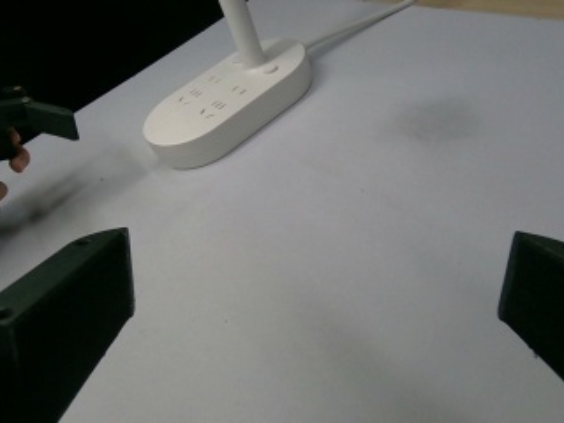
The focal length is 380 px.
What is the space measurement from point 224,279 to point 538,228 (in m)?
0.19

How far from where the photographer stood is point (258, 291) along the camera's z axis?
242 millimetres

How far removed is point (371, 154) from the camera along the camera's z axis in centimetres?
29.2

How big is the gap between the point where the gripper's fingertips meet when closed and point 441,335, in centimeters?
12.1

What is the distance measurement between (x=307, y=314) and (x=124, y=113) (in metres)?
0.37

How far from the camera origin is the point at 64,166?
1.392 feet

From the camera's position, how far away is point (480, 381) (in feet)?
0.57

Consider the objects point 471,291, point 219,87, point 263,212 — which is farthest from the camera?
point 219,87

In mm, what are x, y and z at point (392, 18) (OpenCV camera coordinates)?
(121, -213, 422)

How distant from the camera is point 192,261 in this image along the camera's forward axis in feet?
0.90

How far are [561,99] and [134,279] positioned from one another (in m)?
0.33

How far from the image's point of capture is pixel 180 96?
1.255 ft

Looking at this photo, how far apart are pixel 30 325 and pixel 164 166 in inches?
12.54

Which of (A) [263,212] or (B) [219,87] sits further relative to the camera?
(B) [219,87]

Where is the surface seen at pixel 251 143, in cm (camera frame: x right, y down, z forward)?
(-2.8, -6.2, 34.7)

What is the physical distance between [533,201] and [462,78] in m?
0.14

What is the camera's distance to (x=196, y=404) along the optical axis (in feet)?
0.68

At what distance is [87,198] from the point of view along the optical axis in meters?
0.37

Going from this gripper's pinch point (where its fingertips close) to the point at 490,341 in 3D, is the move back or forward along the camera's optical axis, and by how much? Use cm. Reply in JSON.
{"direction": "forward", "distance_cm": 7.1}

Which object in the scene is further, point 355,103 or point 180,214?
point 355,103

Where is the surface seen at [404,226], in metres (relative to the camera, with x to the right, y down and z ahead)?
(0.076, 0.009, 0.240)

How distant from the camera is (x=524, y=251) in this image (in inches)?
3.31

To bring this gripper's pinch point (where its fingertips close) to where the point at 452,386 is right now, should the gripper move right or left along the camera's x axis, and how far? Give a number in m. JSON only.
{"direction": "right", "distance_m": 0.071}

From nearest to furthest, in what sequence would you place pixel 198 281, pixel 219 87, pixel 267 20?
pixel 198 281
pixel 219 87
pixel 267 20

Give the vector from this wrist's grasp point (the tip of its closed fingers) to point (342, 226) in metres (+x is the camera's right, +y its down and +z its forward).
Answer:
(0.033, 0.003, 0.143)

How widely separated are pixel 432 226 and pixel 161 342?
18.3cm

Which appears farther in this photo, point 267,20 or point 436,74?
point 267,20
